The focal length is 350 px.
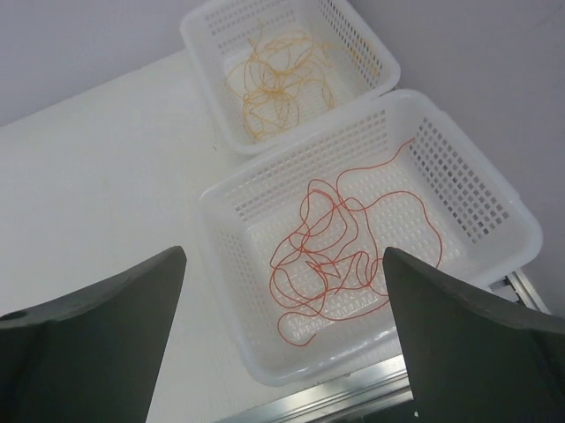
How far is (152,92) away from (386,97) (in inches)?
19.14

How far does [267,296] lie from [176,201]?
9.30 inches

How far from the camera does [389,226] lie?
1.600 feet

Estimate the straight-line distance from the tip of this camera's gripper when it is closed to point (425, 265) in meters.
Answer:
0.059

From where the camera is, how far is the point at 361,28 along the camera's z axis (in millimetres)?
523

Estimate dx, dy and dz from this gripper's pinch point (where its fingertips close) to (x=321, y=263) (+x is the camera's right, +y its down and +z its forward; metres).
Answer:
(0.055, 0.049, 0.337)

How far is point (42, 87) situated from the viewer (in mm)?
716

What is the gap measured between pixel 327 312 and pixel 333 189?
0.601ft

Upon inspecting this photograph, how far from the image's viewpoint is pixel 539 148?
1.187 feet

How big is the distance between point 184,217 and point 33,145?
41.8 centimetres

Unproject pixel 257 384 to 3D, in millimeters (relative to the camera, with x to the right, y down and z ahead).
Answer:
(-34, 219, 445)

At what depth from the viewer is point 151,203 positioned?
0.594 metres

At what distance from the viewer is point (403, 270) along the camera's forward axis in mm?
125

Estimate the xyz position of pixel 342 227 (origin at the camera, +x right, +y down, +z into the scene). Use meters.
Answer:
(0.085, 0.017, 0.501)

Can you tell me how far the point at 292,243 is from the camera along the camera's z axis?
20.00 inches

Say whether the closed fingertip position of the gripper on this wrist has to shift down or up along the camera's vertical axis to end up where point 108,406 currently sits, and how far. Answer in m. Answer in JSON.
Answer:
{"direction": "down", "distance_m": 0.032}

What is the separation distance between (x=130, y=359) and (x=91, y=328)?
2.5 centimetres

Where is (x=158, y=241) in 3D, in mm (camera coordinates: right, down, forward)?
(-204, 42, 560)

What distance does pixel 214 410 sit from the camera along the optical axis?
1.455 ft

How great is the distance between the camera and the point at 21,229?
632mm

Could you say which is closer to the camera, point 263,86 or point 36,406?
point 36,406

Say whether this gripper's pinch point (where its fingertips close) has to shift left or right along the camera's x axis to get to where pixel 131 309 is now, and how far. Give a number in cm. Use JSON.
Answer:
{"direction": "left", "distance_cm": 4.3}

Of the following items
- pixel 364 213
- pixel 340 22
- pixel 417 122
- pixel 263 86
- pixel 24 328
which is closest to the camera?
pixel 24 328

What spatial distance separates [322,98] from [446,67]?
0.661 ft

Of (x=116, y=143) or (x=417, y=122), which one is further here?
(x=116, y=143)

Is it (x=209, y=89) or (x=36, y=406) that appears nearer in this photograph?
(x=36, y=406)

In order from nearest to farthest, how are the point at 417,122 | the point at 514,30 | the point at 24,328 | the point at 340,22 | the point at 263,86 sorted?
the point at 24,328 → the point at 514,30 → the point at 417,122 → the point at 340,22 → the point at 263,86
